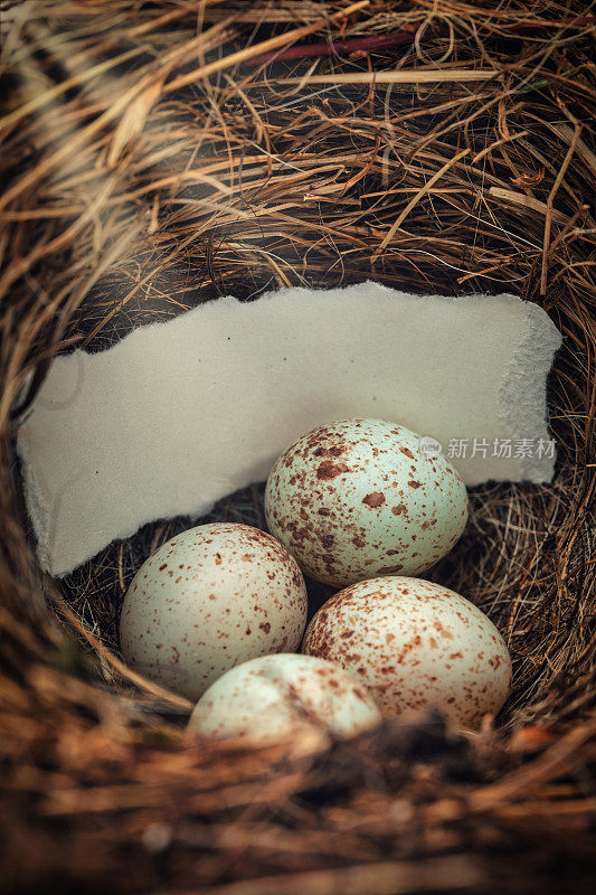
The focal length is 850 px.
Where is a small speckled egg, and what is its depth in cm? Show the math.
Position in the image: (414, 647)
Endpoints: (320, 611), (508, 685)
Apparent span = √((508 - 320)² + (685 - 611)²) = 202 px
Physical span ≈ 2.0 cm
Distance = focal length · physical span / apparent span = 850 · 2.0 / 202 = 8.4 cm
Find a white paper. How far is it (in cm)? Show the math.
Position in the image: (268, 398)
Endpoints: (22, 457), (559, 340)
Apparent span = √((559 - 22)² + (457 - 340)²) = 550 px
Physical span ≈ 6.4 cm
Distance = focal length · physical span / apparent span = 850 · 6.4 / 550 = 9.9 cm
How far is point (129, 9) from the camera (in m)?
0.075
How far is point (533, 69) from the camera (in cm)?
8.5
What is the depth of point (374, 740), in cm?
6.7
